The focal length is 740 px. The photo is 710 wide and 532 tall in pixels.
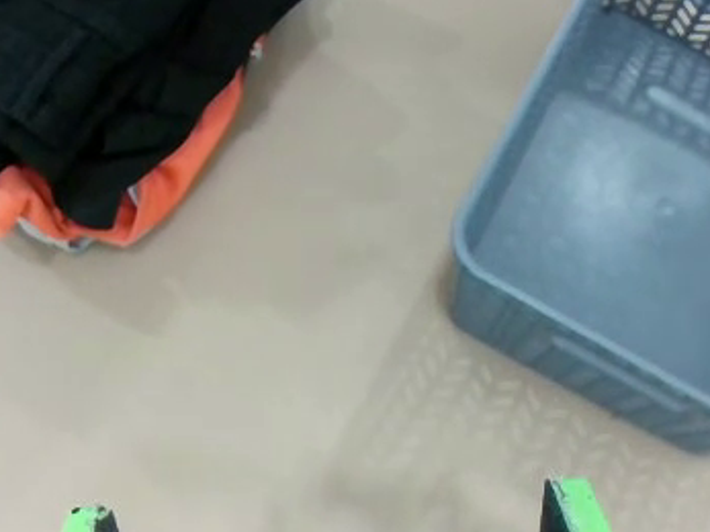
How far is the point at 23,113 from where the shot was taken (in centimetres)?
36.7

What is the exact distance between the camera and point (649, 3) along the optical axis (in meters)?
0.499

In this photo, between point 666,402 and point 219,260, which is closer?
point 666,402

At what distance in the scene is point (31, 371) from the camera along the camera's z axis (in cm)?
44.9

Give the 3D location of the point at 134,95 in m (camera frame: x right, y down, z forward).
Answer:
(-0.124, -0.097, 0.400)

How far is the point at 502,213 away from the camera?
0.474 metres

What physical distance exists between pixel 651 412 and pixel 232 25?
12.59 inches

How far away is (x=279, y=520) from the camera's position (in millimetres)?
419

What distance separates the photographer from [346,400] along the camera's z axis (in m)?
0.442

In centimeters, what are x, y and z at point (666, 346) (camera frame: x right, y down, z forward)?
(19.9, 4.9, 44.6)

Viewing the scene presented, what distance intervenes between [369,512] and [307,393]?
0.080 m

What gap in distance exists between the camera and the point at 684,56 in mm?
514

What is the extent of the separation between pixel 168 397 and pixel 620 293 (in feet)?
0.959

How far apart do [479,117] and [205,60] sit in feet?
0.643

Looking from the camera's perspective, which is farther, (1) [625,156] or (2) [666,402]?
(1) [625,156]

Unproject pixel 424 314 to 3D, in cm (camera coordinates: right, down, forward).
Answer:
(4.3, 2.9, 45.8)

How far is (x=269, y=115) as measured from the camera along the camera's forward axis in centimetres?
50.3

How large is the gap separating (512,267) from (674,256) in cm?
11.3

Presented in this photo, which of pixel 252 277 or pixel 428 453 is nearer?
pixel 428 453

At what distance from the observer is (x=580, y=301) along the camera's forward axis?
45.6 centimetres

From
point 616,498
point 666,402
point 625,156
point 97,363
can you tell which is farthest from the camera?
point 625,156

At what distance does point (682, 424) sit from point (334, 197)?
0.256 metres

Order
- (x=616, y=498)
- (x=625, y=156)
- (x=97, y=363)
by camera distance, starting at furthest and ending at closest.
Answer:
(x=625, y=156), (x=97, y=363), (x=616, y=498)
